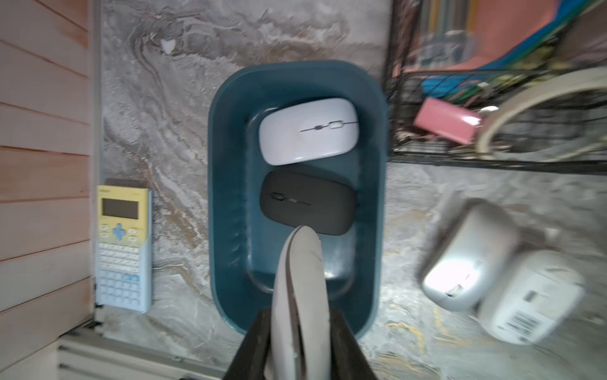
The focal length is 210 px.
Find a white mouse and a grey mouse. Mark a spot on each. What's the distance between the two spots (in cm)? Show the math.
White mouse: pixel (308, 131), depth ~ 22.4 cm
Grey mouse: pixel (469, 263), depth ~ 21.3 cm
Offset in the image plane ~ 20.5 cm
Depth offset = 22.4 - 21.3 = 1.1 cm
Distance = sqrt(offset in the image plane**2 + depth offset**2) = sqrt(20.5**2 + 1.1**2) = 20.5 cm
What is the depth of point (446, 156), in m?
0.222
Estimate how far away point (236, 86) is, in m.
0.204
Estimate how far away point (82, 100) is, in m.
0.340
